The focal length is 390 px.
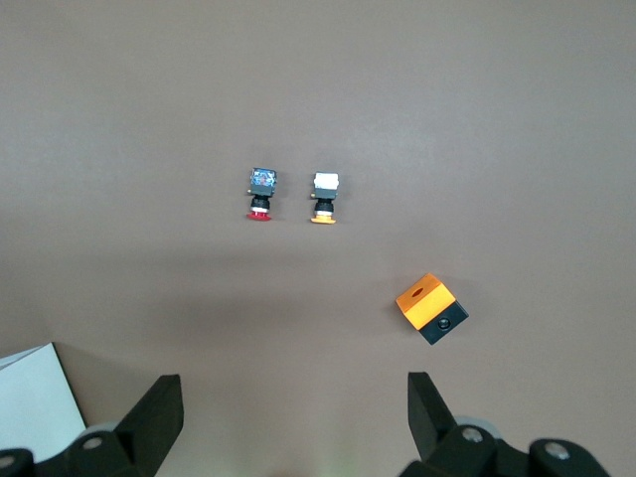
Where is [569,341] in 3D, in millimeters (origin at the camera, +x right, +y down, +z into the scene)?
(415, 168, 633)

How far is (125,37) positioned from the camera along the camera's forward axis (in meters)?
0.584

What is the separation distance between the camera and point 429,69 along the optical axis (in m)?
0.580

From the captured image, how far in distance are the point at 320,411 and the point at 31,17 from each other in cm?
77.8

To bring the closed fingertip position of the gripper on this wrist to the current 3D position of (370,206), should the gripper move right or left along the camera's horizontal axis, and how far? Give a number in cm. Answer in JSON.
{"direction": "right", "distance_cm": 9.0}

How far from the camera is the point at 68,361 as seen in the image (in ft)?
2.151

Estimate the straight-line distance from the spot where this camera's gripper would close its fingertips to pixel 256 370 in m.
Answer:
0.525

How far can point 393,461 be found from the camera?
67.4cm

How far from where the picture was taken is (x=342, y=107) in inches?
23.25

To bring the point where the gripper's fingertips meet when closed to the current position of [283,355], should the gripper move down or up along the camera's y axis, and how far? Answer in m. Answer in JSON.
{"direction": "down", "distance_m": 0.135}

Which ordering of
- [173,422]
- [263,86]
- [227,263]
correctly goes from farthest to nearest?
[227,263], [263,86], [173,422]

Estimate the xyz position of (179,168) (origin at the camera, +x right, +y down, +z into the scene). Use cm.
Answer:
(-22.4, -11.4, 60.9)

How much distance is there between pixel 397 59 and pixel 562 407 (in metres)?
0.638

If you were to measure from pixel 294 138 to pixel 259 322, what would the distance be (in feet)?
0.999

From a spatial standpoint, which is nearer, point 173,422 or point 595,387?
point 173,422

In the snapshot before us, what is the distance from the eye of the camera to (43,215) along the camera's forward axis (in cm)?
62.3

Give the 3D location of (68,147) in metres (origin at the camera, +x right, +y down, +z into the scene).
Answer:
(-0.403, -0.148, 0.608)

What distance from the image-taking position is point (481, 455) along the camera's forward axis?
0.097 metres

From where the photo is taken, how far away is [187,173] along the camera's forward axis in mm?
610

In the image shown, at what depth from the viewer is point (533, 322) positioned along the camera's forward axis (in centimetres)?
63.0

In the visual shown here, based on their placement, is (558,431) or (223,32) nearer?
(223,32)

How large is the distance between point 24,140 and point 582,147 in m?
0.879

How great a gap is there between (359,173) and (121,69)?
402mm

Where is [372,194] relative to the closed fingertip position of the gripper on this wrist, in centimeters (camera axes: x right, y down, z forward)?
(9.3, -13.2, 44.5)

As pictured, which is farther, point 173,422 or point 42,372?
point 42,372

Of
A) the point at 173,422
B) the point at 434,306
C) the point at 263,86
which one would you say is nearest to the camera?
the point at 173,422

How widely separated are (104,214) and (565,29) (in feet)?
2.521
